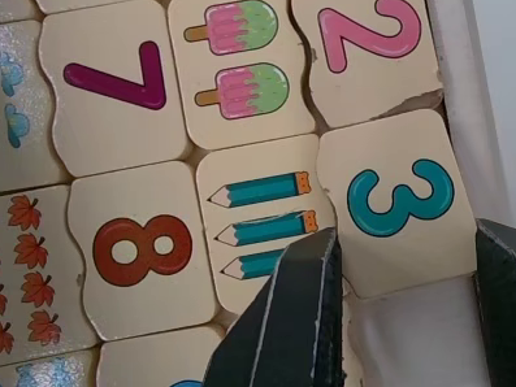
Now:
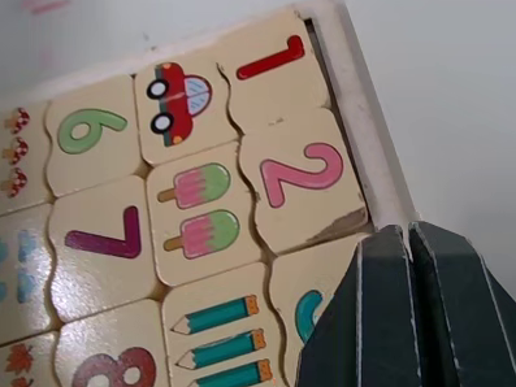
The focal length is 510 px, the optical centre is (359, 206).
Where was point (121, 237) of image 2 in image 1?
[138, 80]
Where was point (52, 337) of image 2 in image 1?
[62, 191]
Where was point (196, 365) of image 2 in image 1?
[239, 242]
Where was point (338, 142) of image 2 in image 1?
[418, 0]
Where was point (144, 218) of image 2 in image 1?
[168, 60]
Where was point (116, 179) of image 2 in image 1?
[126, 1]
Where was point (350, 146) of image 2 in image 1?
[428, 3]
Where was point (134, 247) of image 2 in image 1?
[157, 96]
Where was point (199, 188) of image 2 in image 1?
[238, 31]
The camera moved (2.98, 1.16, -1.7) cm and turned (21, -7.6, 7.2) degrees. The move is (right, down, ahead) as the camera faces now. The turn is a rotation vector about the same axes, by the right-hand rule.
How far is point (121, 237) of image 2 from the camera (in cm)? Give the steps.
In image 1: (138, 80)
Lens distortion: small
With the camera's turn undone = (138, 80) rotated by (-21, 7.6, -7.2) degrees = (215, 294)
Disparity in x = 215 - 121 = 94 px
Pixels from centre = 215 - 359 = -144 px
Depth = (focal length * move right - pixels from centre * move ahead) / disparity = (510 * 2.98 - (-144) * (-1.7)) / 94 = (1519.8 - 244.8) / 94 = 1275 / 94 = 13.6 cm
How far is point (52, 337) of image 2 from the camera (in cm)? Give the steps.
In image 1: (62, 191)
Lens distortion: too large to triangulate
Depth by eye ~ 12.5 cm
